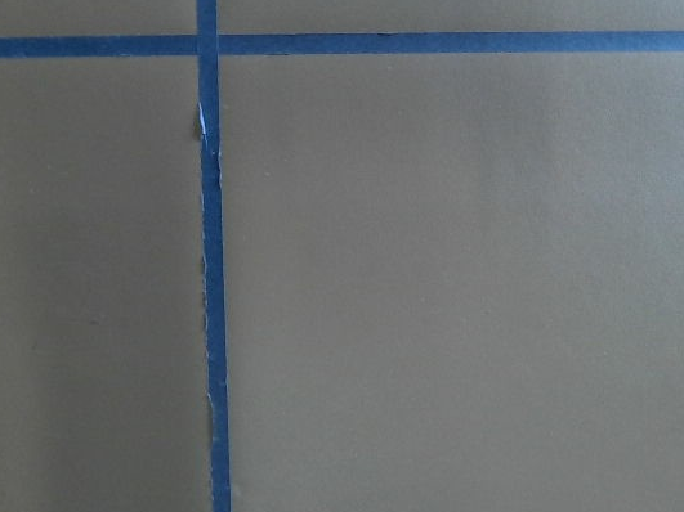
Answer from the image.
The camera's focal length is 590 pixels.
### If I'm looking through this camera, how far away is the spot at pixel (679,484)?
I'd estimate 32.2cm.

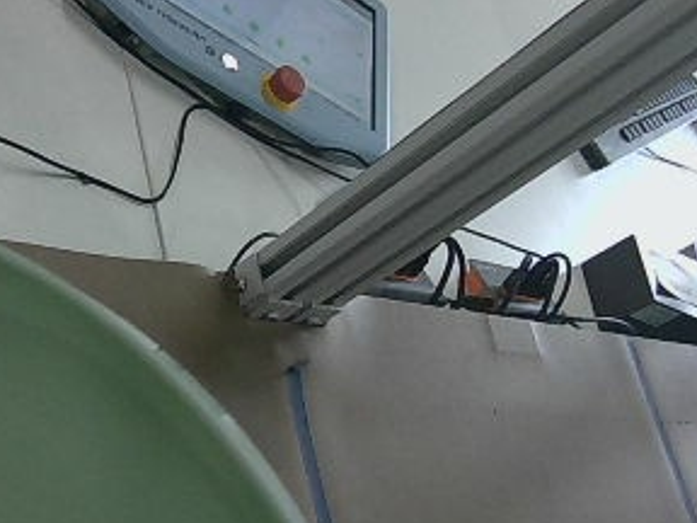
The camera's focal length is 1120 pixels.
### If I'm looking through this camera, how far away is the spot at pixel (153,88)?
I'd estimate 86.3cm.

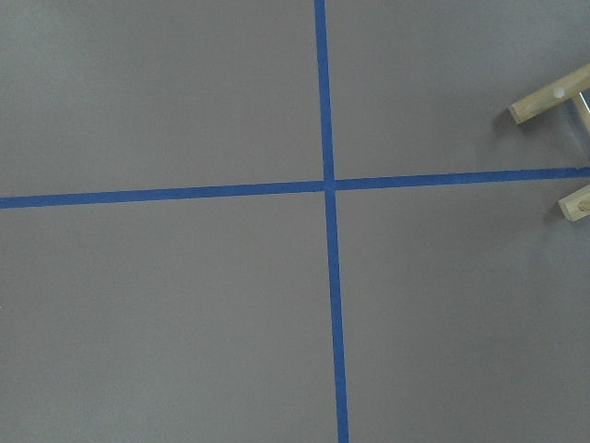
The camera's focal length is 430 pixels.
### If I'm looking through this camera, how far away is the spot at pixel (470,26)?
I'd estimate 40.0cm.

